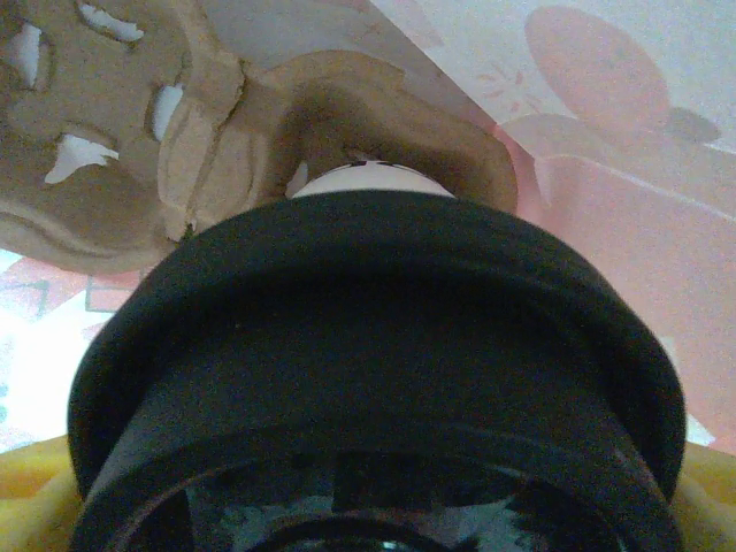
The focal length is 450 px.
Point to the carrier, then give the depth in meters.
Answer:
(127, 148), 0.179 meters

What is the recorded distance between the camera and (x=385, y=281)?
0.181 feet

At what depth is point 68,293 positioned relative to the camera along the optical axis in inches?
8.06

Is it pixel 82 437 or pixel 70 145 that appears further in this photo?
pixel 70 145

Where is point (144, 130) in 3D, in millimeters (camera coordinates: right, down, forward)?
(-87, -57, 175)

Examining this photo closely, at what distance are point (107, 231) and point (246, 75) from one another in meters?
0.086

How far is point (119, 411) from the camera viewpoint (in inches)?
2.64

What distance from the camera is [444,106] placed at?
0.185 meters

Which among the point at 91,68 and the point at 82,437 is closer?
the point at 82,437

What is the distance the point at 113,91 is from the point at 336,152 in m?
0.087

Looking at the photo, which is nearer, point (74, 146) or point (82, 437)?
point (82, 437)

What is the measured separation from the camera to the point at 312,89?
16.5cm

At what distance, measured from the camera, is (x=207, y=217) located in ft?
0.590

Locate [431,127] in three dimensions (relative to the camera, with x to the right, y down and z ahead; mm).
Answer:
(25, -56, 170)

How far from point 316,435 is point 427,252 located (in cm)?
2.3

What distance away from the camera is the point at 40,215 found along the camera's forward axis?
17.5 cm

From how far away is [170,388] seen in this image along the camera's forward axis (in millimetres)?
54

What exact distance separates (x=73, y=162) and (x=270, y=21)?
9.7cm

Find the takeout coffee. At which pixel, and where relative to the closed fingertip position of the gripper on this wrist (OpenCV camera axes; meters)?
[368, 345], offset (-0.001, -0.026, -0.046)
